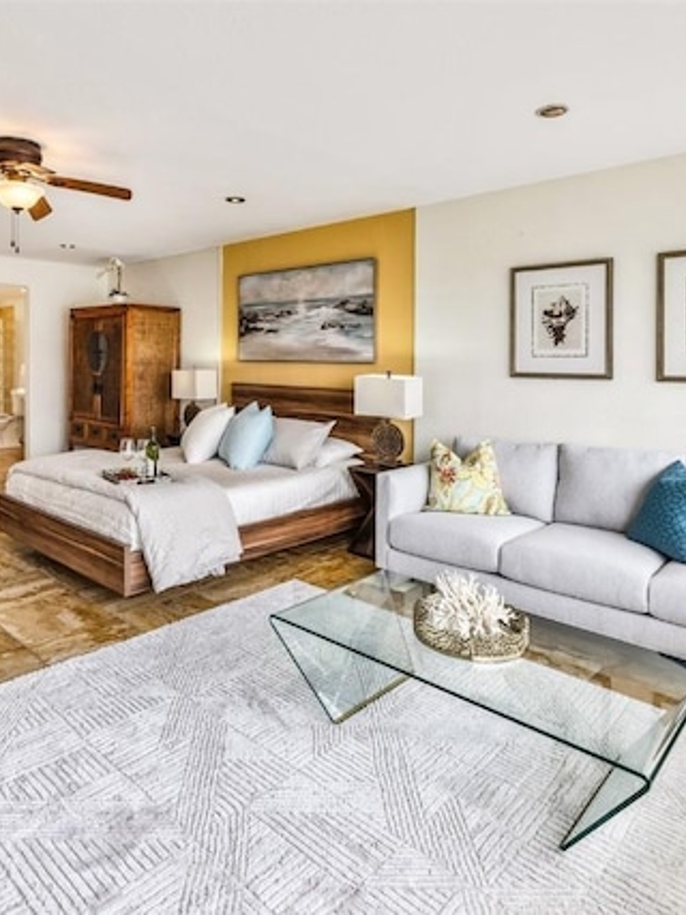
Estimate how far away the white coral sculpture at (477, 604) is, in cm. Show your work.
Edge pixels: (427, 616), (516, 616)
Real span ≈ 31.1 cm
Apparent span = 516 - 427 = 89 px
Focal length ≈ 680 px
Distance = focal length × real span / apparent span = 680 × 31.1 / 89 = 237.6 cm
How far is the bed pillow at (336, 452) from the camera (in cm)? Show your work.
Edge pixels: (311, 466), (362, 449)
Real span ≈ 39.6 cm
Apparent span = √((362 - 311)² + (466 - 449)²) = 54 px
Distance = focal length × real span / apparent span = 680 × 39.6 / 54 = 498.7 cm
